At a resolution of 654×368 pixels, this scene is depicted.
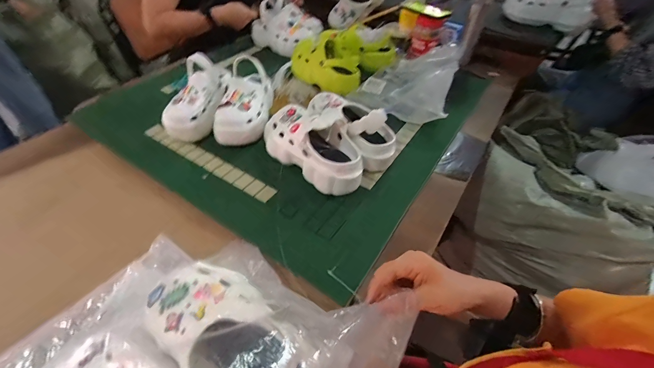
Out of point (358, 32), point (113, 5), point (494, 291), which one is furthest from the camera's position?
point (113, 5)

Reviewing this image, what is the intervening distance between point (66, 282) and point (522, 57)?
149.2 centimetres

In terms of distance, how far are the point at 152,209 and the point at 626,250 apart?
1.051 meters

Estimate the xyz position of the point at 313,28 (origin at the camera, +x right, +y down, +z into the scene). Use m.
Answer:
(-0.053, -0.628, 1.189)

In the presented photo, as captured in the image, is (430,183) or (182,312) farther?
(430,183)

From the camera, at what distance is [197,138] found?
0.678 meters

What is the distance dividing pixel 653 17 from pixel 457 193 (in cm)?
124.1

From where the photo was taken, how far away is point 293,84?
3.284 feet

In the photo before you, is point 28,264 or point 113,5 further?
point 113,5

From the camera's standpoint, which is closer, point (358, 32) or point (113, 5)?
point (358, 32)

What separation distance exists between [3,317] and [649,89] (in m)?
1.837

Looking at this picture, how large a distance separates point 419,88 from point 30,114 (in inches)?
69.26

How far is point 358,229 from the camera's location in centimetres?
57.6

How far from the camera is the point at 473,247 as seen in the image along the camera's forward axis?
967 millimetres

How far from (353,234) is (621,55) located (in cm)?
123.4

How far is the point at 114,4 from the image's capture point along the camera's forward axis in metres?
1.366

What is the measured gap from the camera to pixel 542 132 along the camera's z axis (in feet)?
3.979

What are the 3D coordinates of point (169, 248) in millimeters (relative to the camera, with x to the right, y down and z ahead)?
(-270, 111, 503)

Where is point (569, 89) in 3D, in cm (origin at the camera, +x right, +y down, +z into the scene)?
(96.6, -37.6, 116.5)

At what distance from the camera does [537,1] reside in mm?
1089

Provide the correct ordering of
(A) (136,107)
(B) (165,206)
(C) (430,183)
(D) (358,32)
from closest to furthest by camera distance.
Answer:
(B) (165,206) → (C) (430,183) → (A) (136,107) → (D) (358,32)

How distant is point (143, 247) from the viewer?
0.523 metres

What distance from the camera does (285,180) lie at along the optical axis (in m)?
0.611
